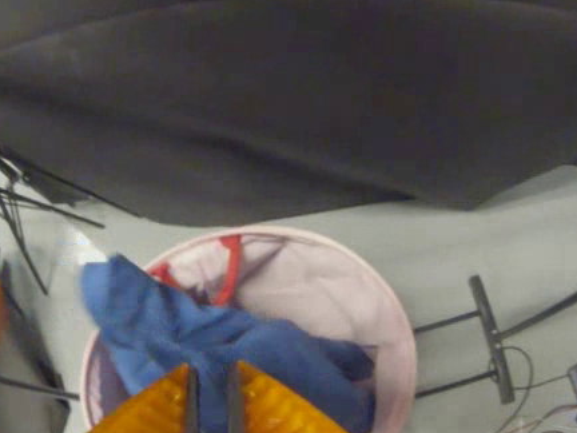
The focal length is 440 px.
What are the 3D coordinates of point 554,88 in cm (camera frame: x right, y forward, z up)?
(40.5, 51.7, 20.1)

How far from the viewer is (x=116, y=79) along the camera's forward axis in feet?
1.734

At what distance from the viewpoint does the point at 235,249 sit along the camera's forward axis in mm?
527

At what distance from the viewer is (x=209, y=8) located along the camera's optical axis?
43.5 centimetres

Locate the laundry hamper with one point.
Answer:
(375, 312)

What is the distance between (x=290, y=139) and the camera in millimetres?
659

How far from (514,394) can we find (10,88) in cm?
115.6

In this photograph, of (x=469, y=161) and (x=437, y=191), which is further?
(x=437, y=191)

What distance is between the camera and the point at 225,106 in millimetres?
586

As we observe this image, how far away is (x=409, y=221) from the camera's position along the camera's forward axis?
0.951 metres

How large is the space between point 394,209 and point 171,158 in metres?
0.515

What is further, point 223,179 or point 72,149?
point 223,179

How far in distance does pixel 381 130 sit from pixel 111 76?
40.4 centimetres

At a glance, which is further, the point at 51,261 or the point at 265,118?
the point at 51,261

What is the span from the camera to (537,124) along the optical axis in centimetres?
59.7

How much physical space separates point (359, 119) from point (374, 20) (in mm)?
191

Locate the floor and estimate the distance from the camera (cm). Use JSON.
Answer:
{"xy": [522, 245], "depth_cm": 92.1}

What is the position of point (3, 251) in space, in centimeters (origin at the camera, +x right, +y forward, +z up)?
(-76.8, 97.7, -12.0)

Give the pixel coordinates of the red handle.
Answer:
(234, 265)

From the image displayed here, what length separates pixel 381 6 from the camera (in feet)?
1.399

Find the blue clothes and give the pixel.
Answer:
[202,332]
